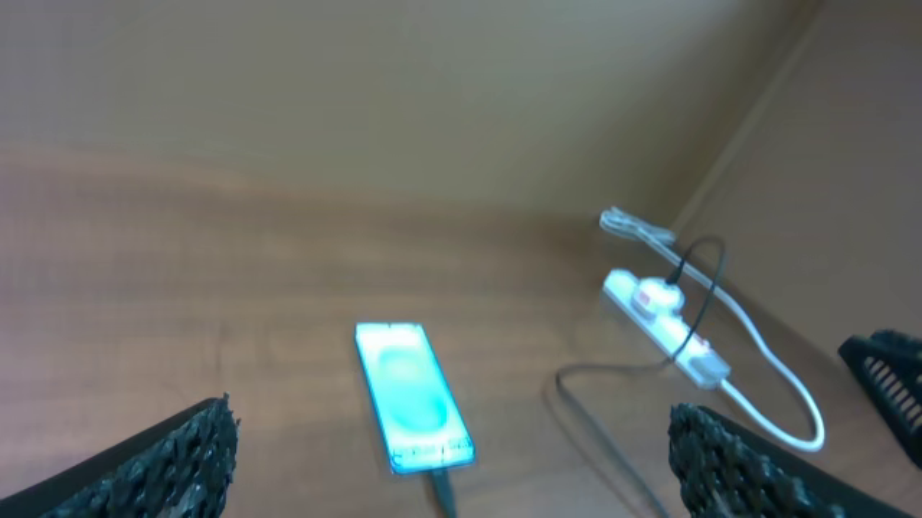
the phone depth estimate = 35.5 cm
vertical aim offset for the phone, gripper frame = 20.1 cm down
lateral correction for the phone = left
